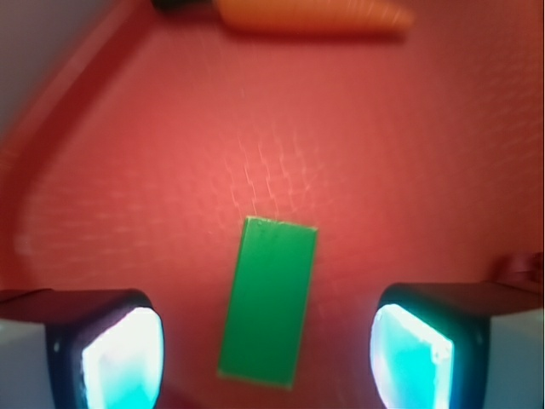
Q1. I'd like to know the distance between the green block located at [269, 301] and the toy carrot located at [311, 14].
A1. Straight-line distance, the green block located at [269, 301] to the toy carrot located at [311, 14]: 13.5 centimetres.

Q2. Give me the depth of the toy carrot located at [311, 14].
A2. As far as I can tell, the toy carrot located at [311, 14] is 13.2 centimetres from the camera.

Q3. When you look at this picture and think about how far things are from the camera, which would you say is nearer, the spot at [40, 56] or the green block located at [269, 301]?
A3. Between the spot at [40, 56] and the green block located at [269, 301], the one closer to the camera is the green block located at [269, 301].

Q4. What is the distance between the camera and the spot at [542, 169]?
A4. Along the camera's viewing axis, the spot at [542, 169] is 13.1 centimetres out.

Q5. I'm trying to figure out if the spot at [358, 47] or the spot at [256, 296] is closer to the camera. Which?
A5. Of the spot at [358, 47] and the spot at [256, 296], the camera is closer to the spot at [256, 296].

